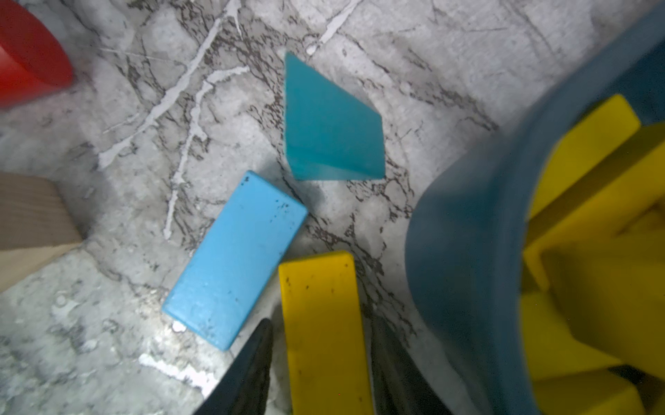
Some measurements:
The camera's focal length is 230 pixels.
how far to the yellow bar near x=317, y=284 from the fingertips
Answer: 2.3 cm.
